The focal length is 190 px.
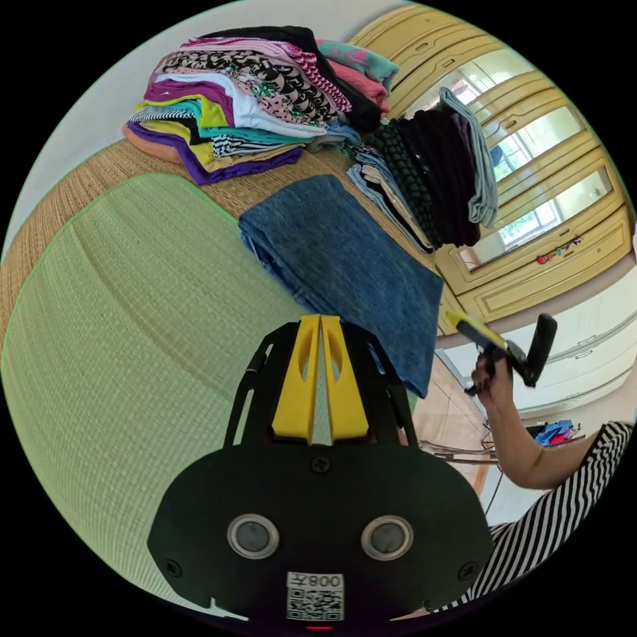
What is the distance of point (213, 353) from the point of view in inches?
11.27

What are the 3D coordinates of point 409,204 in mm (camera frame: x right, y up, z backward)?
(391, 530, -666)

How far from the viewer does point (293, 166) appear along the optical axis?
1.809 ft

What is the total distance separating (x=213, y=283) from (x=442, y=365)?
9.014 feet

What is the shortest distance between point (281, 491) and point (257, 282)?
37.0cm

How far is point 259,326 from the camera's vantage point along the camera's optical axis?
0.341m

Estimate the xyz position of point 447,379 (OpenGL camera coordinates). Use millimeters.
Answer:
(1772, -764, -2192)

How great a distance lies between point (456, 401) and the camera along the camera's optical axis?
220.7cm

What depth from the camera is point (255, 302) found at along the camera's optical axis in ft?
1.151

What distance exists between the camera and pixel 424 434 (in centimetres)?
168.0

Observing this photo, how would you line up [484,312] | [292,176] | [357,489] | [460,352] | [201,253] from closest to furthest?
[357,489] → [201,253] → [292,176] → [484,312] → [460,352]

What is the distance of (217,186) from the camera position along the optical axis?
376 mm

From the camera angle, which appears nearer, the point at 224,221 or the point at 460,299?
the point at 224,221

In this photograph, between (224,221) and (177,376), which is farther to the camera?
(224,221)

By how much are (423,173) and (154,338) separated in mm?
988

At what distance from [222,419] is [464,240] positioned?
1061 millimetres

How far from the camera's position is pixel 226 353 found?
29.7cm

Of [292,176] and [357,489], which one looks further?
[292,176]

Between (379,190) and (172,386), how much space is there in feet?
3.271

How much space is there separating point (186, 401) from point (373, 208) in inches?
36.57

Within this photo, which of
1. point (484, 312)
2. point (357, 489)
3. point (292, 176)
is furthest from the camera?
point (484, 312)

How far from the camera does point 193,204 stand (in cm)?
32.9

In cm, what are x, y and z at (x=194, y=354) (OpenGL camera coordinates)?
(-21.1, -4.9, -26.9)
